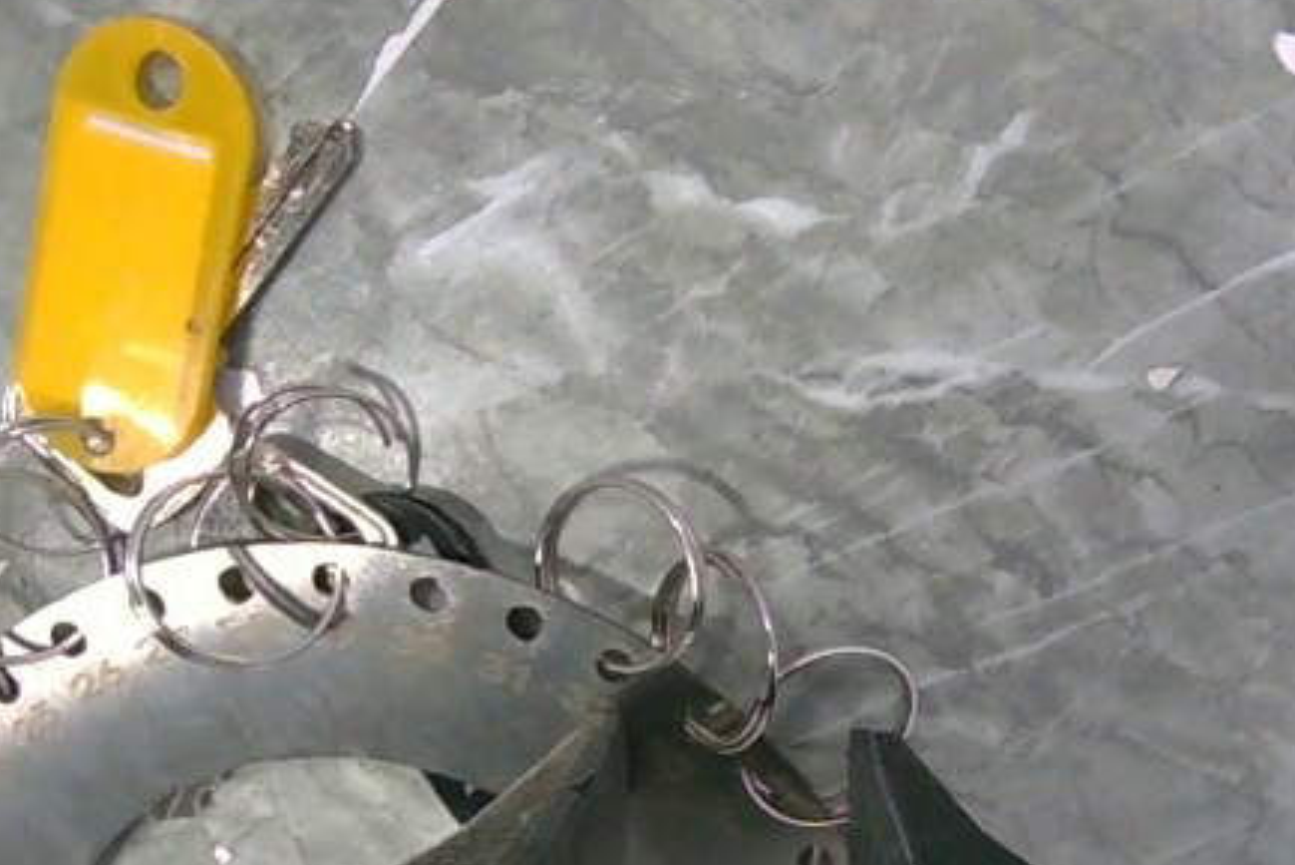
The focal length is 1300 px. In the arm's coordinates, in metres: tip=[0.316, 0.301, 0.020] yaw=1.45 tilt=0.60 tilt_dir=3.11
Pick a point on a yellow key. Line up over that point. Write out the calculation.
Yellow key: at (154, 109)
Where the gripper would land: (744, 738)
Error right in the picture ≈ -0.062 m
Error up in the picture ≈ 0.072 m
Picture right, in the arm's axes = (cos(yaw), sin(yaw)) = (cos(1.45), sin(1.45)) = (0.121, 0.993)
Picture up, in the arm's axes = (-sin(yaw), cos(yaw)) = (-0.993, 0.121)
Move = error right * picture right + error up * picture up = -0.062 * (0.121, 0.993) + 0.072 * (-0.993, 0.121) = (-0.079, -0.053) m
Target = tip + move = (0.316, 0.301) + (-0.079, -0.053) = (0.237, 0.248) m
Length of the move = sqrt((-0.079)^2 + (-0.053)^2) = 0.095 m
Lined up before moving (within 0.02 m)? 0.095 >= 0.02, so no
